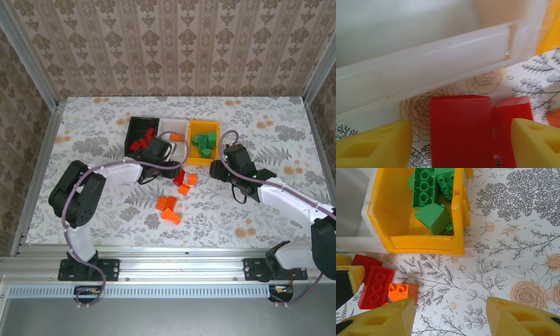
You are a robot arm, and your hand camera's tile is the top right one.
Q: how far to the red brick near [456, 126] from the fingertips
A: 0.3 cm
